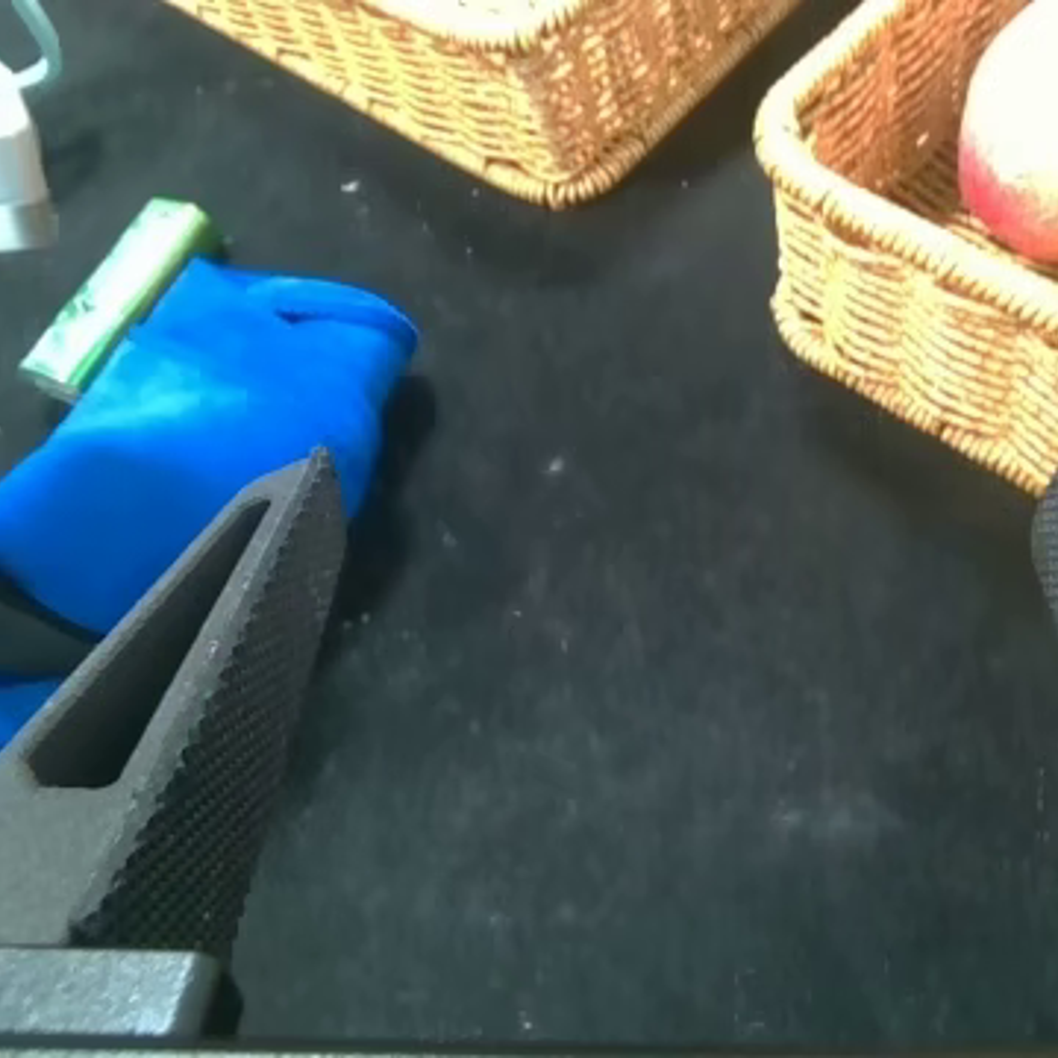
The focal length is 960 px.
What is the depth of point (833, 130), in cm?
25.0
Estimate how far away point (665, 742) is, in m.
0.236
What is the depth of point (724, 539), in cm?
25.9
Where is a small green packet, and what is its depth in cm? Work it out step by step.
Position in the image: (119, 289)
Edges: (32, 380), (198, 210)
Apparent size = sqrt((198 - 32)^2 + (380 - 210)^2) = 238 px
Real size ≈ 8.4 cm
Depth = focal length * real size / apparent size = 960 * 8.4 / 238 = 33.9 cm
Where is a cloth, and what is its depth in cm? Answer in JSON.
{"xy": [124, 442], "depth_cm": 24.7}
